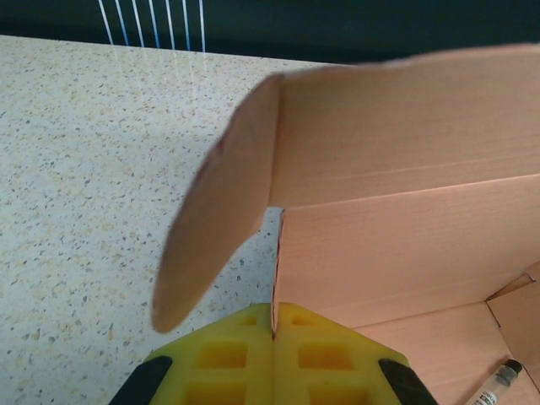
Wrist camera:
Which is the far one, point 74,155 or point 73,101?
Answer: Point 73,101.
Camera-to-point 153,118 range?
Answer: 30.5 centimetres.
Pick the farther one: point 478,380 or point 245,345.
Answer: Point 478,380.
Depth of point 467,15 from the viewer?
Answer: 37.1 centimetres.
Give me the range from the camera to point 387,42.
Answer: 39.6 centimetres.
Tell me the distance between point 245,345 and point 467,15.
Answer: 45.1 centimetres.
